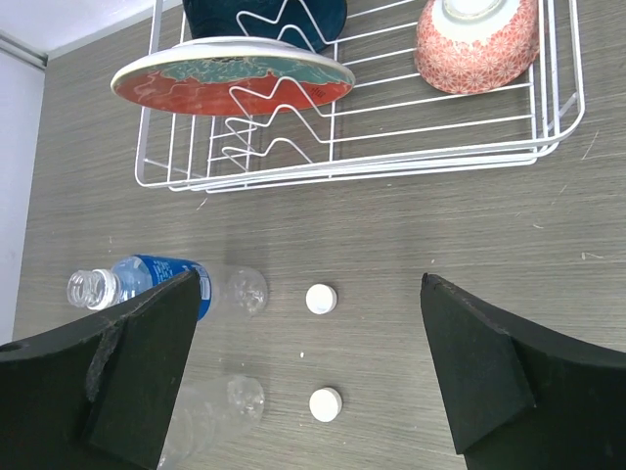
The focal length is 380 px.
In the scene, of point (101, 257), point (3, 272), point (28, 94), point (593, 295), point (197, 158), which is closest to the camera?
point (593, 295)

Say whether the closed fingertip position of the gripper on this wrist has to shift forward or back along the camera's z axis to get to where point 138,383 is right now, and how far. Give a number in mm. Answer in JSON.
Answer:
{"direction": "back", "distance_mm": 51}

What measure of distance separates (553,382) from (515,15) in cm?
33.7

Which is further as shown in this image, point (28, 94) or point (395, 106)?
point (28, 94)

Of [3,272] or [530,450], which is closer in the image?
[530,450]

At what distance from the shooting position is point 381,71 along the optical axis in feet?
1.361

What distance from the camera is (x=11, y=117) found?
743 millimetres

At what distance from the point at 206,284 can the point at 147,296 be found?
255 millimetres

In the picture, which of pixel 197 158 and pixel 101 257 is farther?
pixel 101 257

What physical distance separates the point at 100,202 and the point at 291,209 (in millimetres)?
358

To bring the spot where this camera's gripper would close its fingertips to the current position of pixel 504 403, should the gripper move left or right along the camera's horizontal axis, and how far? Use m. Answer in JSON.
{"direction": "right", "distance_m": 0.044}

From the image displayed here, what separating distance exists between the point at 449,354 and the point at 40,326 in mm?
732

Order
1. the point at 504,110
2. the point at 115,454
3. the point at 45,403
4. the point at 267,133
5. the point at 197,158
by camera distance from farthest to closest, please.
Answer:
1. the point at 197,158
2. the point at 267,133
3. the point at 504,110
4. the point at 115,454
5. the point at 45,403

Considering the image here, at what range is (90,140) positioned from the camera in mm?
647

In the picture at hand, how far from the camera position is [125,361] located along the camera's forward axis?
0.302ft

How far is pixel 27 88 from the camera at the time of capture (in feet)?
2.528

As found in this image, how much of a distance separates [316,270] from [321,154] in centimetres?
13.2

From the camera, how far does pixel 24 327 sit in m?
0.657

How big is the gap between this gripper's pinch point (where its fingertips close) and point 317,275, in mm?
276

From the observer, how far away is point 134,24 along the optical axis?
638 mm

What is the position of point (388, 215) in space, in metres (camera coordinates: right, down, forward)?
(0.077, -0.019, 0.397)

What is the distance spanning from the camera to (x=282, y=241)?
1.477 feet

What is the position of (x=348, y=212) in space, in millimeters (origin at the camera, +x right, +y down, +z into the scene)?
(37, -23, 417)

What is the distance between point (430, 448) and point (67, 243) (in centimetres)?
62.1

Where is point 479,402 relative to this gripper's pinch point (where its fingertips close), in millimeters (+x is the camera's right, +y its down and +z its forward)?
(44, 24, -54)

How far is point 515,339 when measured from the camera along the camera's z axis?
0.268 feet

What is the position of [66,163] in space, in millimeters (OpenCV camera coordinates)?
(-439, -126, 670)
